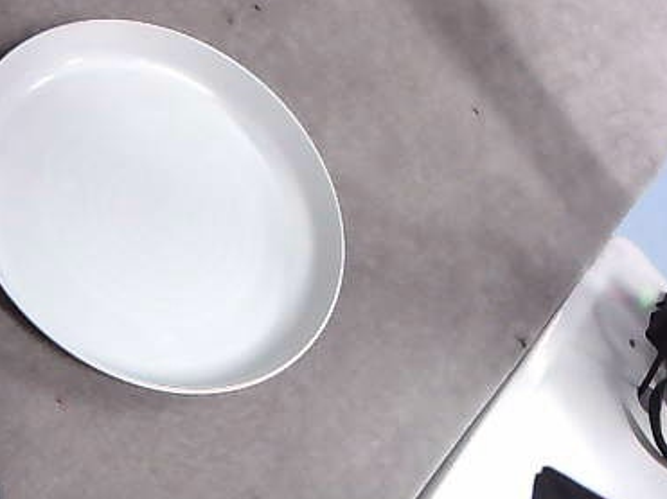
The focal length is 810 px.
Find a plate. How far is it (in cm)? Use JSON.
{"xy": [153, 207], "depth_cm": 38.3}
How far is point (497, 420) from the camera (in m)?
0.451
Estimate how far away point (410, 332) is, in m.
0.442
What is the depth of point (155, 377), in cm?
34.9
